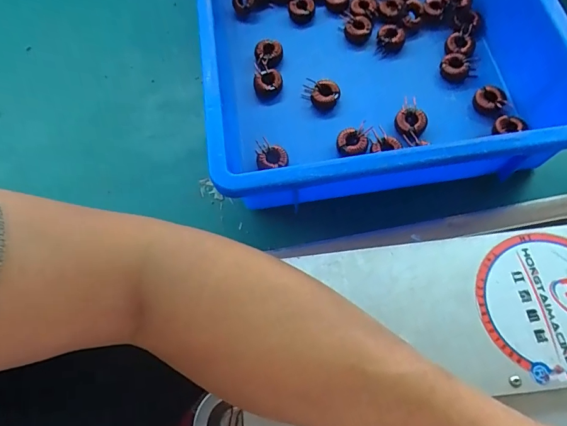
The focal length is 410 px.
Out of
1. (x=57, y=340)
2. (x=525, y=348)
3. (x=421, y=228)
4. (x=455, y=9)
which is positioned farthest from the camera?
(x=455, y=9)

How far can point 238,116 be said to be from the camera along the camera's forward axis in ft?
1.334

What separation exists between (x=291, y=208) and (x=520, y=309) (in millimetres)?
184

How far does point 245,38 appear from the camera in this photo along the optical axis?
1.355ft

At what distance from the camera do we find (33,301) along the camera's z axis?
19.1 cm

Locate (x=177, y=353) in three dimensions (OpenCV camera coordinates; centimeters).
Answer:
(-6.0, 8.0, 23.1)

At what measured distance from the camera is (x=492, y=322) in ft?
0.894

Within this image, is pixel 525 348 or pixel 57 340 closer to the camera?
pixel 57 340

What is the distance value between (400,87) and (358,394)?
291 mm

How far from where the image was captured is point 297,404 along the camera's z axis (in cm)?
22.5

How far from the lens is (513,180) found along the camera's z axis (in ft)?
1.158

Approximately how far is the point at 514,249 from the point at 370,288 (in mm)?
108

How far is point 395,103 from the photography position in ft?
1.281

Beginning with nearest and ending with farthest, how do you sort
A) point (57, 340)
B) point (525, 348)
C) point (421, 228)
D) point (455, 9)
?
point (57, 340)
point (525, 348)
point (421, 228)
point (455, 9)

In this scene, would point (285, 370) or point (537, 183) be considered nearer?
point (285, 370)

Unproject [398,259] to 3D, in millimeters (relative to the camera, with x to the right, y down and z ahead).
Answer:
(83, 33, 292)

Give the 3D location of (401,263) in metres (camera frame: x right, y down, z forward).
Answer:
(0.084, 0.036, 0.290)

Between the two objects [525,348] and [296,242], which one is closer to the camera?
[525,348]

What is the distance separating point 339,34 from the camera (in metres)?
0.419

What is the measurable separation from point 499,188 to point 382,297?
0.155m

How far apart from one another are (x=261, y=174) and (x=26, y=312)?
6.19 inches

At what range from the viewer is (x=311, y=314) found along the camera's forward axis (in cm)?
22.5

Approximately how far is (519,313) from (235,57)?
0.329m
